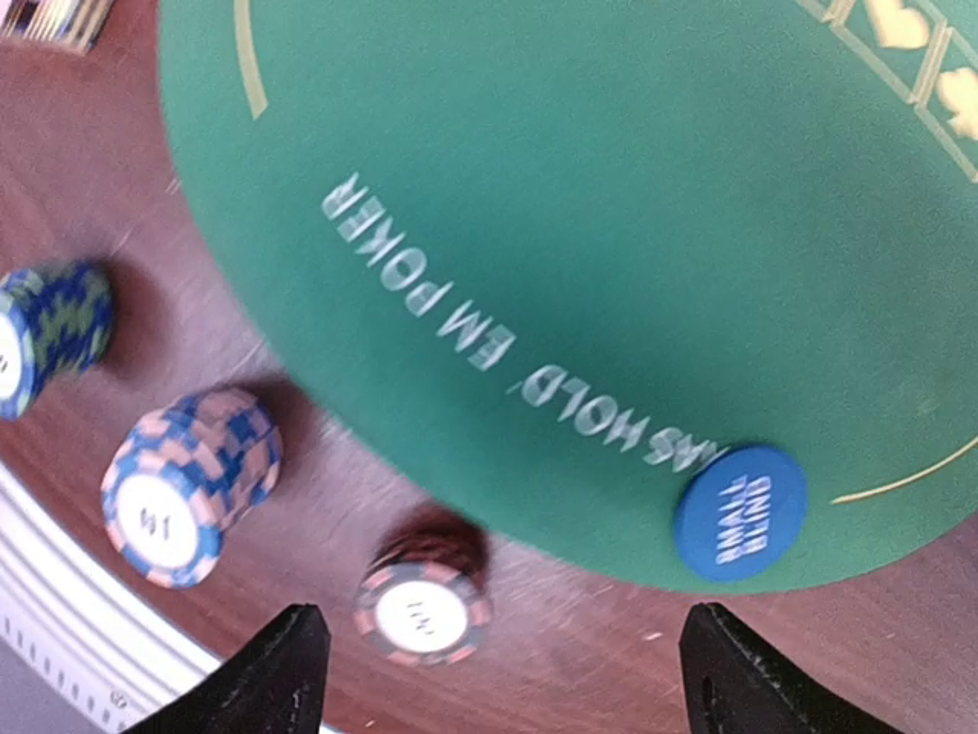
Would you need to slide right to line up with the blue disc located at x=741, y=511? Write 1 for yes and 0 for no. 1
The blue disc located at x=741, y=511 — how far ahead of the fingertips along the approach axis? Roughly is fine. Approx. 0.06 metres
